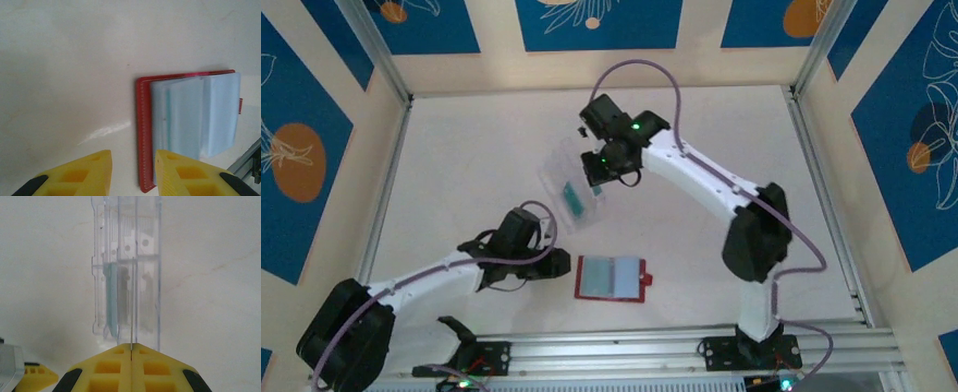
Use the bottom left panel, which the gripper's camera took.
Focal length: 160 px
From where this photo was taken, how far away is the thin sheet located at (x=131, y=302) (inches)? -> I'd say 9 inches.
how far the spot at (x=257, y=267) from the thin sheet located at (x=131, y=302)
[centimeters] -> It's about 18 centimeters.
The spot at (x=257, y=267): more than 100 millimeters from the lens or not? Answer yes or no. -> yes
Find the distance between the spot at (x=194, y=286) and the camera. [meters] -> It's roughly 0.23 meters from the lens.
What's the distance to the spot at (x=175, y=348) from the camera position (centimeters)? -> That's 24 centimeters.
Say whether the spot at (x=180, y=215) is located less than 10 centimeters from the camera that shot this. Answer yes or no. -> no
